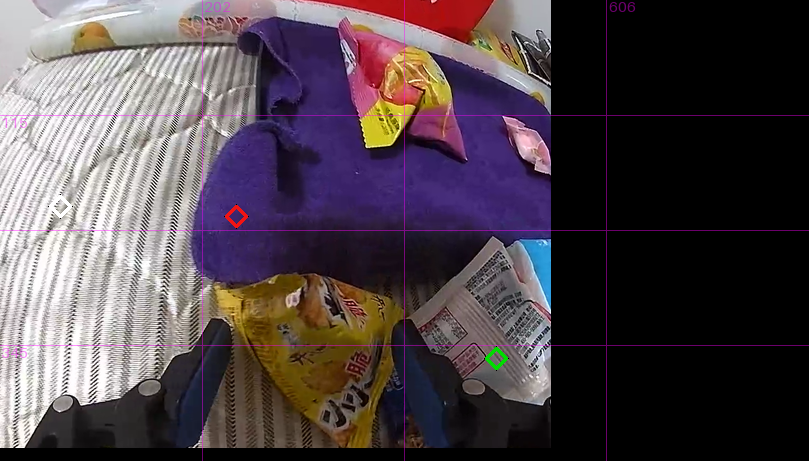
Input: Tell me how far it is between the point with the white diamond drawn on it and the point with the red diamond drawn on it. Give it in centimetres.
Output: about 11.8 centimetres
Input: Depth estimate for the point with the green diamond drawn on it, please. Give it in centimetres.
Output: about 9.6 centimetres
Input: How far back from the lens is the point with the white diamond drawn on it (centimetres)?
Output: about 15.6 centimetres
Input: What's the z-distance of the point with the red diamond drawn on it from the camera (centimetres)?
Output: about 12.4 centimetres
